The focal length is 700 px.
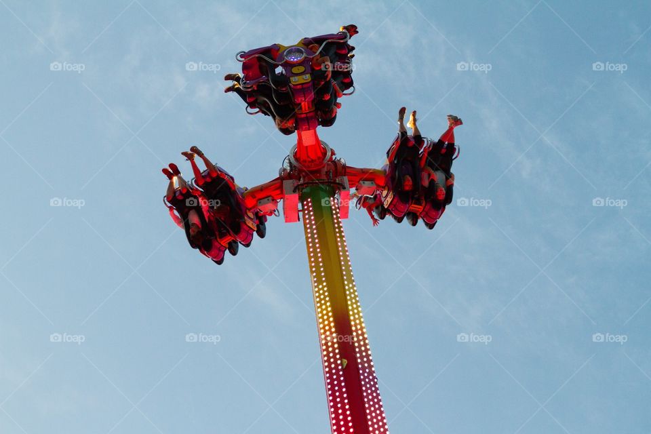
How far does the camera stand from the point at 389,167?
555 inches

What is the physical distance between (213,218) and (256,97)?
2.66 m

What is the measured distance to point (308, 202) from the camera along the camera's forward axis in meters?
13.6

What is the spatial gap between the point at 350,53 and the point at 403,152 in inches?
102

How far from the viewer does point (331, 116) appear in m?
14.3

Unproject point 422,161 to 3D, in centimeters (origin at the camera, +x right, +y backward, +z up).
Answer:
(193, -1400, 112)

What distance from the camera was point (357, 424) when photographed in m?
10.5

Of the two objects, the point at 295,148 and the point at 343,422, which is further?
the point at 295,148

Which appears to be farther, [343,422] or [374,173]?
[374,173]

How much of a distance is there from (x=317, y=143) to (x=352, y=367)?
5.00 m

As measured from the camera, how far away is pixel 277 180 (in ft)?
46.6

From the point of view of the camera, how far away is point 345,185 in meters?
14.1

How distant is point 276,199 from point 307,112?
1.85 meters

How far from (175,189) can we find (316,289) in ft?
11.6

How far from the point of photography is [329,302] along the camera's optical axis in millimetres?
11945

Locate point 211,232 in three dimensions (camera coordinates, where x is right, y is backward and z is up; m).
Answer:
(-2.23, -13.74, -0.30)

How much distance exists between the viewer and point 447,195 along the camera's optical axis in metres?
14.3

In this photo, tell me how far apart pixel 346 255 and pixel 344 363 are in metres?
2.32

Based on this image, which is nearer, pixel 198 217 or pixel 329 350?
pixel 329 350

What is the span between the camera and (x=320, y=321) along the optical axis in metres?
11.8

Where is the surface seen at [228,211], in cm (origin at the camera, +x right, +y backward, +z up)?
(-190, -1371, 10)
